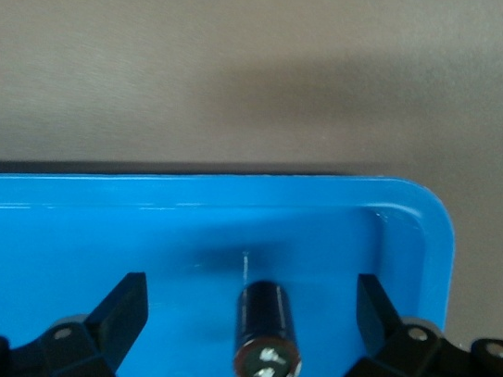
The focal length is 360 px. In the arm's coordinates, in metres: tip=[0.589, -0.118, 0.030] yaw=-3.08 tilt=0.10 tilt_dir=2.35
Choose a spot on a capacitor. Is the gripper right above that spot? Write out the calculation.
Capacitor: pixel (267, 326)
Where the gripper would land: (251, 264)
Error right in the picture: about 0.006 m
Error up in the picture: about -0.010 m
Picture right, in the arm's axes = (cos(yaw), sin(yaw)) = (cos(-3.08), sin(-3.08)) = (-0.998, -0.062)
Picture up, in the arm's axes = (-sin(yaw), cos(yaw)) = (0.062, -0.998)
Move = error right * picture right + error up * picture up = 0.006 * (-0.998, -0.062) + (-0.010) * (0.062, -0.998) = (-0.007, 0.010) m
Goal = tip + move = (0.589, -0.118) + (-0.007, 0.010) = (0.582, -0.108) m
Distance to move = sqrt((-0.007)^2 + 0.010^2) = 0.012 m
Lined up (within 0.02 m)? 0.012 < 0.02, so yes
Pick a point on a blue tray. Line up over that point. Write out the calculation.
Blue tray: pixel (86, 238)
Where the gripper would land: (251, 264)
Error right in the picture: about -0.085 m
Error up in the picture: about 0.019 m
Picture right, in the arm's axes = (cos(yaw), sin(yaw)) = (cos(-3.08), sin(-3.08)) = (-0.998, -0.062)
Picture up, in the arm's axes = (-sin(yaw), cos(yaw)) = (0.062, -0.998)
Move = error right * picture right + error up * picture up = -0.085 * (-0.998, -0.062) + 0.019 * (0.062, -0.998) = (0.086, -0.014) m
Goal = tip + move = (0.589, -0.118) + (0.086, -0.014) = (0.675, -0.132) m
Distance to move = sqrt(0.086^2 + (-0.014)^2) = 0.087 m
Lined up to begin with (within 0.02 m)? 0.087 >= 0.02, so no
